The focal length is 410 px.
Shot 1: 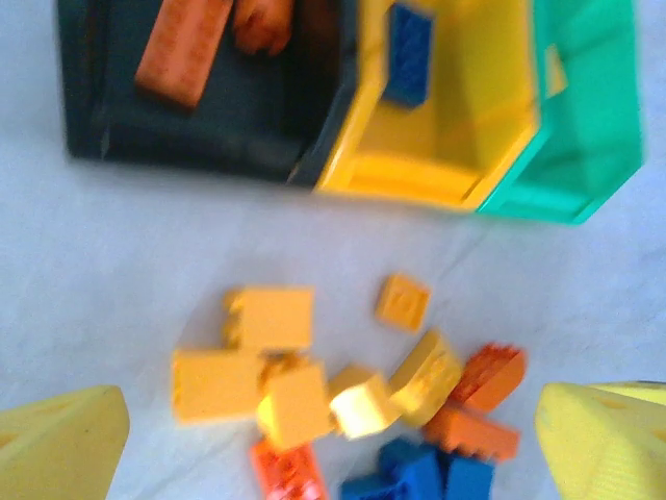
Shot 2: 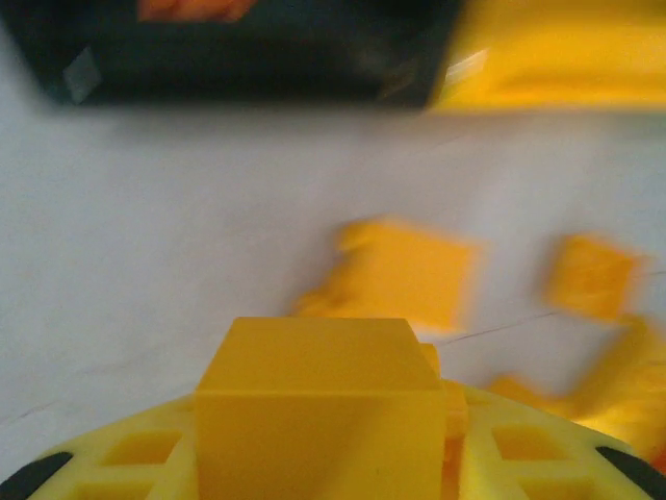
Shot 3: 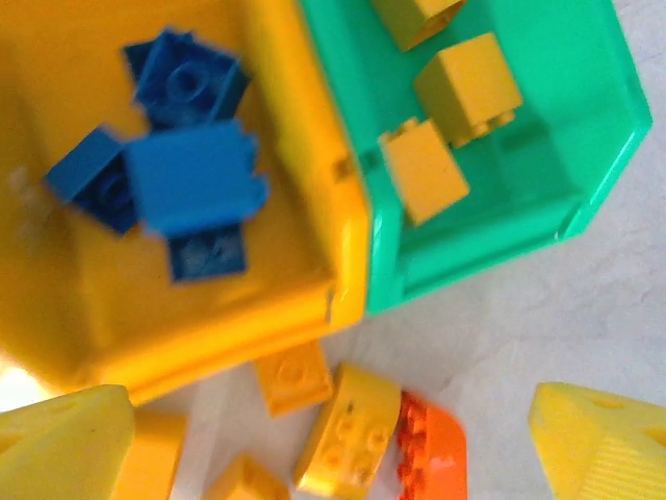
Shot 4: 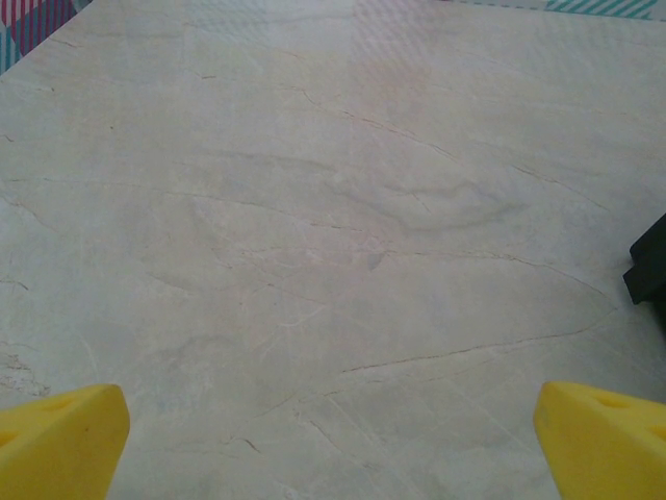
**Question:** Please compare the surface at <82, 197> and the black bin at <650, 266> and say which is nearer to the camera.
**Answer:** black bin at <650, 266>

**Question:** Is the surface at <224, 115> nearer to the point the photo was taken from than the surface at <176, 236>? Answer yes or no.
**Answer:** No

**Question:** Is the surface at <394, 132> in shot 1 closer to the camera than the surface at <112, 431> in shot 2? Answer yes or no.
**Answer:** No

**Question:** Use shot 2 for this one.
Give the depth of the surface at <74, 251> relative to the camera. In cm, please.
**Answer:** 14.7

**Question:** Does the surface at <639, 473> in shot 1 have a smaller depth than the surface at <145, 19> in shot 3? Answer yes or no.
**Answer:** Yes

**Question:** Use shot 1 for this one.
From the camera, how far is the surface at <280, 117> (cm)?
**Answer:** 25.3

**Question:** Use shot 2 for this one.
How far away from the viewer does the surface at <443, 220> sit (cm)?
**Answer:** 16.7

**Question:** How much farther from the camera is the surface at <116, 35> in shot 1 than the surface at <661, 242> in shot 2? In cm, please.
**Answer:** 3.0

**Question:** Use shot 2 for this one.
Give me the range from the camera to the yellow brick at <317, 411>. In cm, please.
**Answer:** 5.4

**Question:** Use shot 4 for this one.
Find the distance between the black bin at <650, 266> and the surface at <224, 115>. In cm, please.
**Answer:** 22.6

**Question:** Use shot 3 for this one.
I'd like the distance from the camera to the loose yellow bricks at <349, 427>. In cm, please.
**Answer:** 18.5

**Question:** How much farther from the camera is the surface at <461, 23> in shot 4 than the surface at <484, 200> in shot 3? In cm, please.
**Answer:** 10.3

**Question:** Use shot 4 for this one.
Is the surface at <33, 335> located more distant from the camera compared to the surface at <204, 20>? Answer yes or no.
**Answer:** No

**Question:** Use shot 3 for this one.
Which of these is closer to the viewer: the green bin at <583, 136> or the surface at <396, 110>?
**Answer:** green bin at <583, 136>

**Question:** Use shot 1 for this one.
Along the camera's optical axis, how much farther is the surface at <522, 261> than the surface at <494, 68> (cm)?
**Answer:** 8.5

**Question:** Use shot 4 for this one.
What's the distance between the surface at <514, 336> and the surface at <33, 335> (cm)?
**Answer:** 18.8

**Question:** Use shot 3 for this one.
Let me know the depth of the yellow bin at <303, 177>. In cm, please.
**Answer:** 15.6

